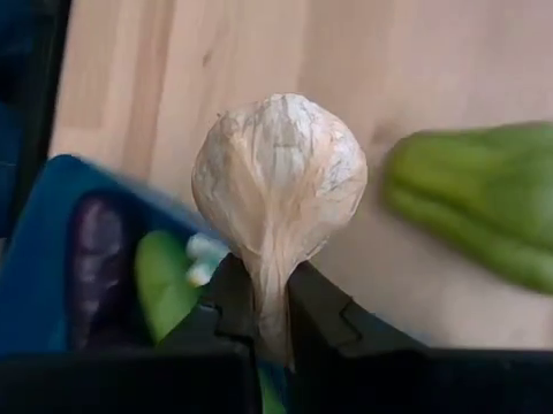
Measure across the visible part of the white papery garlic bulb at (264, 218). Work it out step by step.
Real size ≈ 4.1 cm
Opposite edges: (193, 189), (325, 243)
Size in pixels = √((325 − 193)² + (243 − 189)²) = 143 px
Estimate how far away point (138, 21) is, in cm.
27.8
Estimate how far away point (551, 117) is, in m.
0.191
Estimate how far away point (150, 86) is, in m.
0.273
